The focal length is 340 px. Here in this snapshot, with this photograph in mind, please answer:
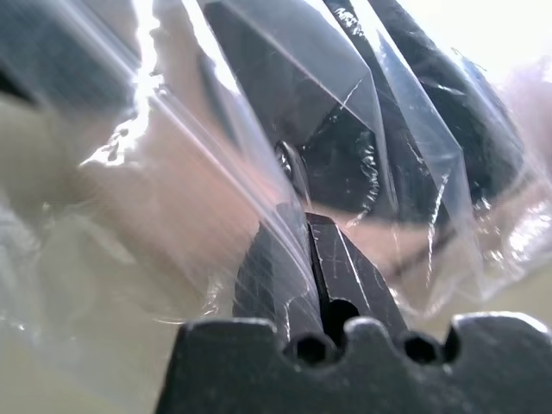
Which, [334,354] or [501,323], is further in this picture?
[334,354]

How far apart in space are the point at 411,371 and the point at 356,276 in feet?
0.075

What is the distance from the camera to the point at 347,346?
70mm

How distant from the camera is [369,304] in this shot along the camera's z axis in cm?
7.4

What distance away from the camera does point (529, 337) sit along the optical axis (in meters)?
0.048

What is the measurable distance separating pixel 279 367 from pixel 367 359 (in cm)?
1.7

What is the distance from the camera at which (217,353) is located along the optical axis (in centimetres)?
6.2

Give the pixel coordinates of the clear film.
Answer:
(260, 198)

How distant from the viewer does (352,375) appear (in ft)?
0.207

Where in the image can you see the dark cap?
(345, 165)

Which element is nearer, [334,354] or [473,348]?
[473,348]

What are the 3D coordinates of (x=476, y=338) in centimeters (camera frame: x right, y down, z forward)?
(2.9, 1.9, 4.8)

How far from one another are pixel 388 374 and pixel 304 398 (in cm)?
1.6

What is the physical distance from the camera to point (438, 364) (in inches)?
2.00

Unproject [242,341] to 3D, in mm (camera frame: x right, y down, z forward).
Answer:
(-6, 26, 66)

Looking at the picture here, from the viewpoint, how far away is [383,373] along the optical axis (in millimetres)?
62

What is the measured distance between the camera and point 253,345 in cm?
6.6
